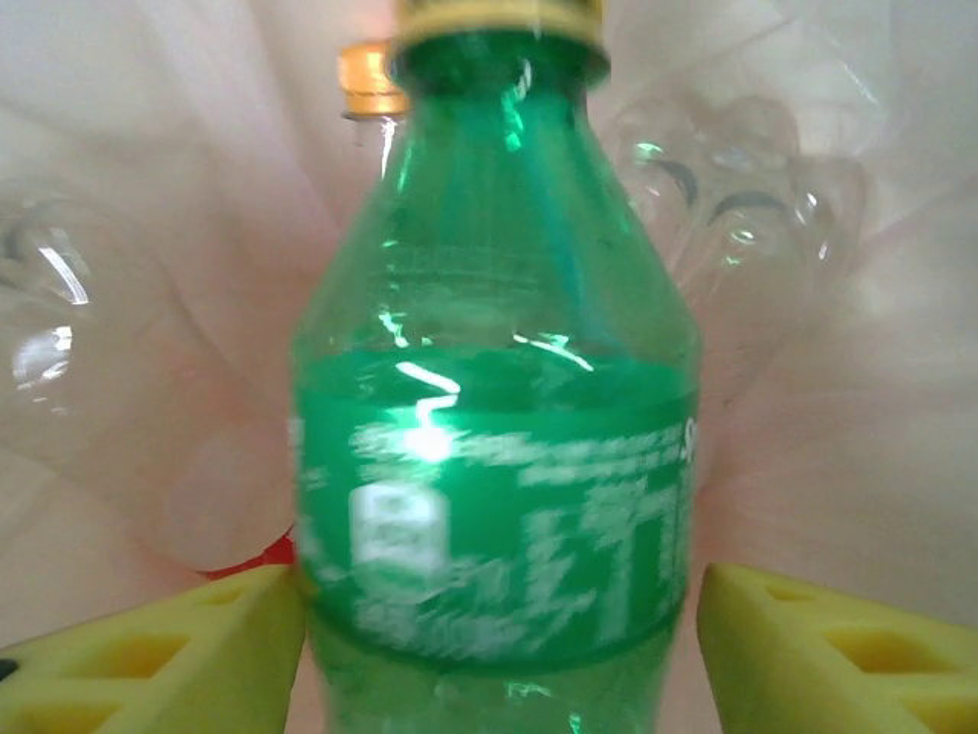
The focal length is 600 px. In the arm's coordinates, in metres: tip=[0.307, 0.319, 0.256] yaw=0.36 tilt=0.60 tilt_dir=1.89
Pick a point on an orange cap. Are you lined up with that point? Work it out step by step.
Orange cap: at (369, 77)
Going straight down, the gripper lands at: (500, 595)
Error right in the picture ≈ -0.035 m
Error up in the picture ≈ 0.129 m
Picture right, in the arm's axes = (cos(yaw), sin(yaw)) = (cos(0.36), sin(0.36)) = (0.936, 0.352)
Picture up, in the arm's axes = (-sin(yaw), cos(yaw)) = (-0.352, 0.936)
Move = error right * picture right + error up * picture up = -0.035 * (0.936, 0.352) + 0.129 * (-0.352, 0.936) = (-0.078, 0.108) m
Goal = tip + move = (0.307, 0.319) + (-0.078, 0.108) = (0.229, 0.427) m
Distance to move = sqrt((-0.078)^2 + 0.108^2) = 0.133 m
Lined up (within 0.02 m)? 0.133 >= 0.02, so no
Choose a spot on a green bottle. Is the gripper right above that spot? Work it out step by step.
Green bottle: at (489, 459)
Going straight down, the gripper lands at: (500, 595)
Error right in the picture ≈ -0.002 m
Error up in the picture ≈ 0.021 m
Picture right, in the arm's axes = (cos(yaw), sin(yaw)) = (cos(0.36), sin(0.36)) = (0.936, 0.352)
Picture up, in the arm's axes = (-sin(yaw), cos(yaw)) = (-0.352, 0.936)
Move = error right * picture right + error up * picture up = -0.002 * (0.936, 0.352) + 0.021 * (-0.352, 0.936) = (-0.009, 0.019) m
Goal = tip + move = (0.307, 0.319) + (-0.009, 0.019) = (0.298, 0.338) m
Distance to move = sqrt((-0.009)^2 + 0.019^2) = 0.021 m
Lined up (within 0.02 m)? 0.021 >= 0.02, so no
